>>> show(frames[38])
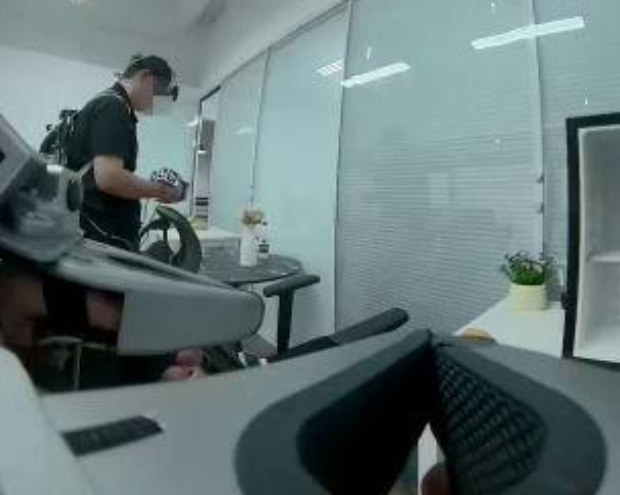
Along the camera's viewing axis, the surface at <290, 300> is 54 inches out.
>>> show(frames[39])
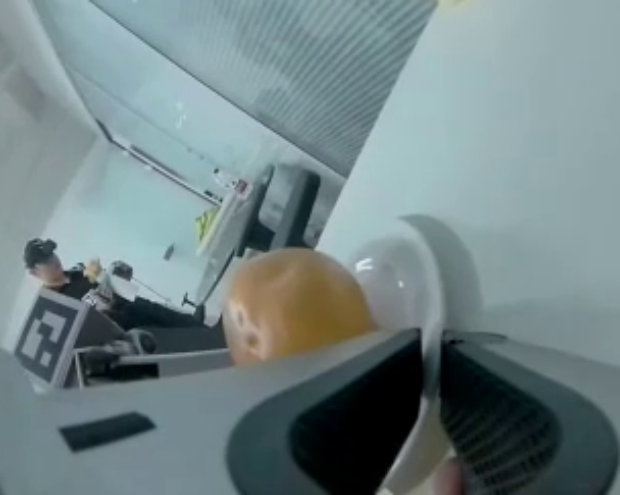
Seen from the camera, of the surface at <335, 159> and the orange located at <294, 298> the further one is the surface at <335, 159>.
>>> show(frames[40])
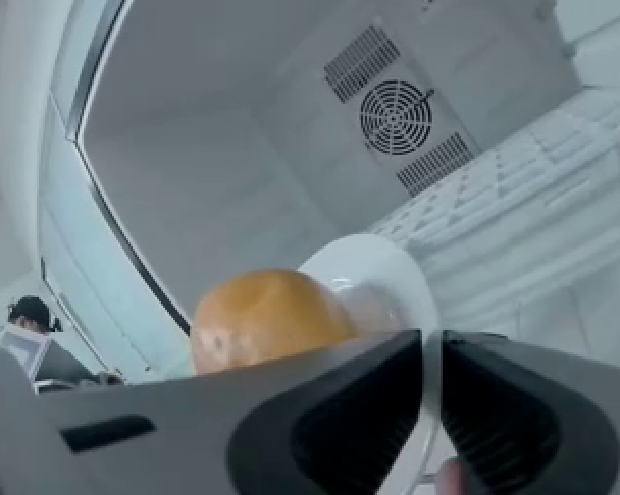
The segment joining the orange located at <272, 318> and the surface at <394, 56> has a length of 11 inches.
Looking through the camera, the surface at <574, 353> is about 8 inches away.
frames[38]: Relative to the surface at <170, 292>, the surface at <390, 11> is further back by 45 inches.
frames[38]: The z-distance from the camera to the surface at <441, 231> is 46 inches.
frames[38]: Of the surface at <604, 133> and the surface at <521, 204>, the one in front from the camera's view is the surface at <604, 133>.
